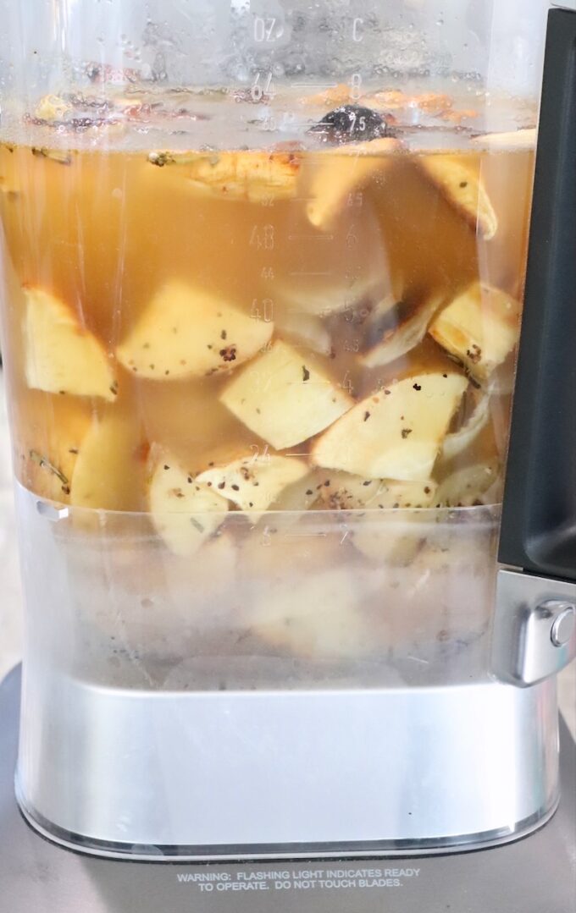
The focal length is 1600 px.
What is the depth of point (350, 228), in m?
0.40
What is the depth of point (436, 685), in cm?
42.6
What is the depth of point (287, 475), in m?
0.41
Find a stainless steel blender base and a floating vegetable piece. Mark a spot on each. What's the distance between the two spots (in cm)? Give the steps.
Stainless steel blender base: pixel (288, 770), depth ≈ 42.5 cm
Floating vegetable piece: pixel (191, 335), depth ≈ 39.8 cm
Offset across the image ≈ 11.6 cm
Depth offset = 42.5 - 39.8 = 2.7 cm
Total distance = √(offset across the image² + depth offset²) = √(11.6² + 2.7²) = 11.9 cm
